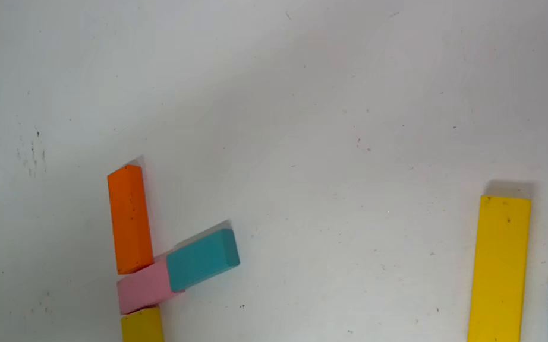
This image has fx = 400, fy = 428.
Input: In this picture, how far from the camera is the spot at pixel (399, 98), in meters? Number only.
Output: 0.280
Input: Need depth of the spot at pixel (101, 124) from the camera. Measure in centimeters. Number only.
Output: 45.1
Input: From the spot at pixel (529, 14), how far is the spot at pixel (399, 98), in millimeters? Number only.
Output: 102
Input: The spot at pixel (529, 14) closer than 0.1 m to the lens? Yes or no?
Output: No.
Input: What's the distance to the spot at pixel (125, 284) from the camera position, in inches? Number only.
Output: 14.9
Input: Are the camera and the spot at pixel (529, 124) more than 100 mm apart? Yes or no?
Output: Yes.
